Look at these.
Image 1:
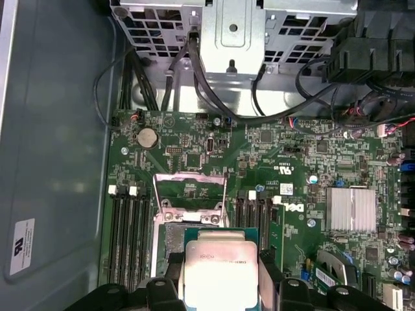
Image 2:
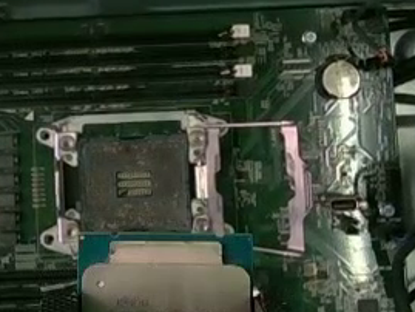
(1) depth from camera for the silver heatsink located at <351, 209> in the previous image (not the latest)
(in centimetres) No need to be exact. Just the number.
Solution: 25
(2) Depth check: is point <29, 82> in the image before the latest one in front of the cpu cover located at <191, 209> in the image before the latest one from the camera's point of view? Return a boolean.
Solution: True
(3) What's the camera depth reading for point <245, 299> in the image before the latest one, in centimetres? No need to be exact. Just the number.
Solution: 15
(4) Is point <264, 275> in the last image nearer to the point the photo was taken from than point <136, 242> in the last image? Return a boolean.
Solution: False
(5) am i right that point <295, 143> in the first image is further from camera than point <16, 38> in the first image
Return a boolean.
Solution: True
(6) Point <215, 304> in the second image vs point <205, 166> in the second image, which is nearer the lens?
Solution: point <215, 304> in the second image
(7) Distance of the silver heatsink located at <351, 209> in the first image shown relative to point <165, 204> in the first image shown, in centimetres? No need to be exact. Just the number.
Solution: 18
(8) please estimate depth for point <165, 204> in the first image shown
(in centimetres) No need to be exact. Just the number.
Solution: 26
